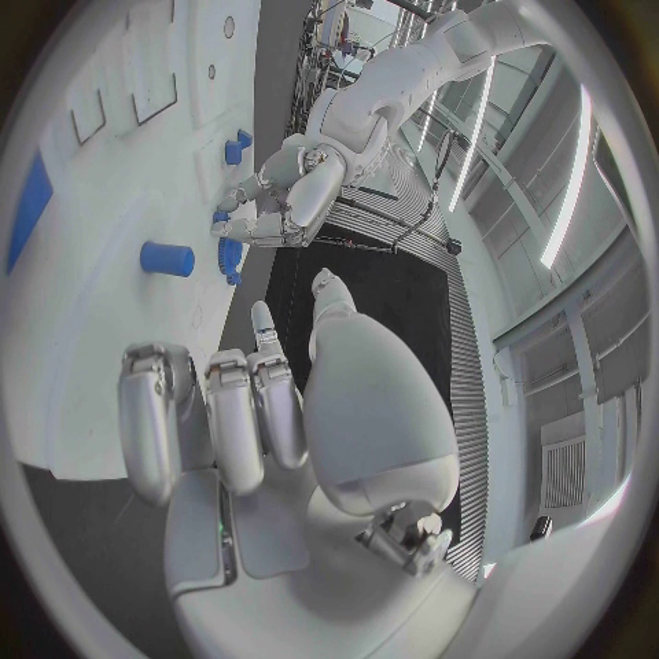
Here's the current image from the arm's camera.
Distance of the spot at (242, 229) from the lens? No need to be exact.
Its depth is about 0.2 m.

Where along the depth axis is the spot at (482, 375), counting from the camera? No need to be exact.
Roughly 1.3 m.

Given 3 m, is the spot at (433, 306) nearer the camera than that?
yep

